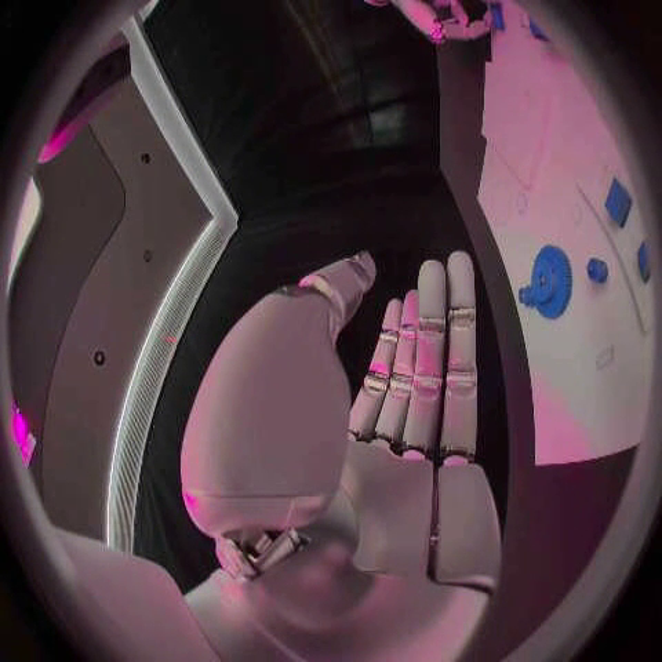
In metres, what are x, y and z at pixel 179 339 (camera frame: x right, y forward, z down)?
(-1.187, 1.158, 0.051)

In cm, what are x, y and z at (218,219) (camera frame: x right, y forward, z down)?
(-100.4, 134.4, -78.3)

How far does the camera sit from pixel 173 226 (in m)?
1.15

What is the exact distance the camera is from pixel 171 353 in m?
1.09

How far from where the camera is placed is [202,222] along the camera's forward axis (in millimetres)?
1307

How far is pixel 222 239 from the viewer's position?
4.446 feet

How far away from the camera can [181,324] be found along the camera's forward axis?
1153 millimetres

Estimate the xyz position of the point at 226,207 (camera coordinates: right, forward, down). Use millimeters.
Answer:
(-962, 1387, -898)

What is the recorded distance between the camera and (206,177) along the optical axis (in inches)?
51.55

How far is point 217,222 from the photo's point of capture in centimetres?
134.7

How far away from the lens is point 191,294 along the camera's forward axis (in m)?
1.21

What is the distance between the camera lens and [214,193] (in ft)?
4.40
